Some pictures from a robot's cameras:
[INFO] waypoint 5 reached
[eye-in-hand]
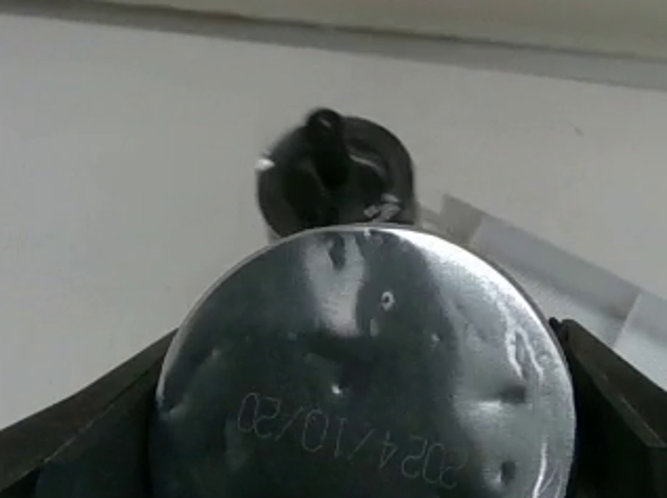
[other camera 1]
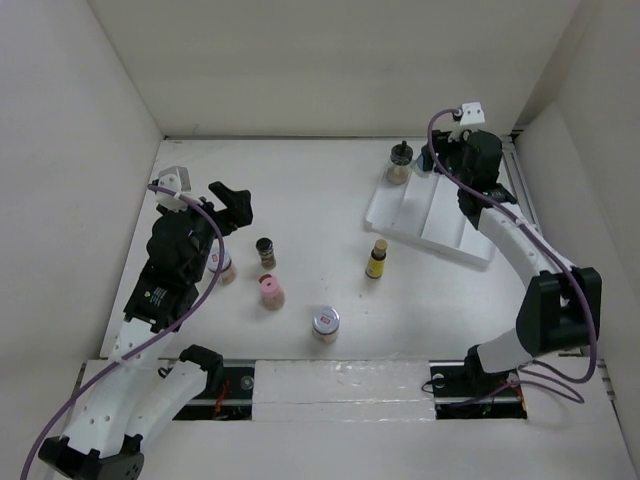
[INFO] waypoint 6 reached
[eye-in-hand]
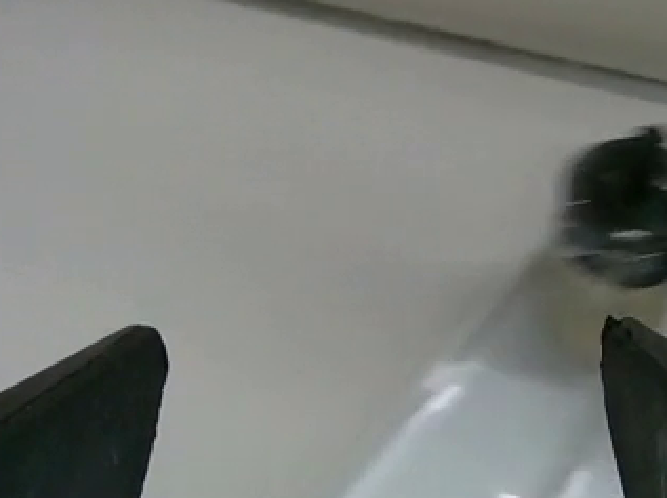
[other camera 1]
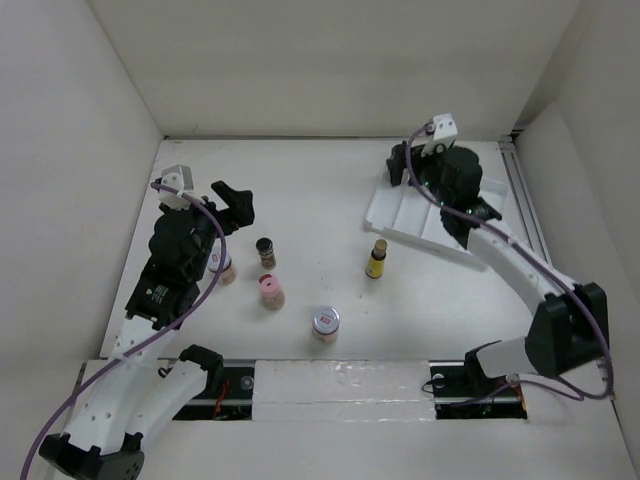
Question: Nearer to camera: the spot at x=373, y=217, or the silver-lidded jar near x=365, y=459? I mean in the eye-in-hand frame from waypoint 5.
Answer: silver-lidded jar near x=365, y=459

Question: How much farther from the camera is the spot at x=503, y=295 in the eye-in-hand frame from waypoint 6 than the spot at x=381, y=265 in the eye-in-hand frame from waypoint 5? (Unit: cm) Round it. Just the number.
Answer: 32

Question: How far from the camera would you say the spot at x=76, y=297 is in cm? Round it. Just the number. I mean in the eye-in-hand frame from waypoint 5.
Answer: 44

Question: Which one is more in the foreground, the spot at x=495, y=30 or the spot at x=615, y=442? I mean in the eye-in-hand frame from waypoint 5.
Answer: spot at x=615, y=442

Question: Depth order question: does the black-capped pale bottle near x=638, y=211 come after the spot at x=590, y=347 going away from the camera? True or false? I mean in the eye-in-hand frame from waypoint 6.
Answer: False.

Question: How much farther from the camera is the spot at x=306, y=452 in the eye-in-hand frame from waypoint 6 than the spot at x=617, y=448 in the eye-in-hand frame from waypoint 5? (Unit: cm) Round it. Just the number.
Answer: 31

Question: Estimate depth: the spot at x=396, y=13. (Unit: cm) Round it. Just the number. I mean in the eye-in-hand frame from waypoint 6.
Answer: 55

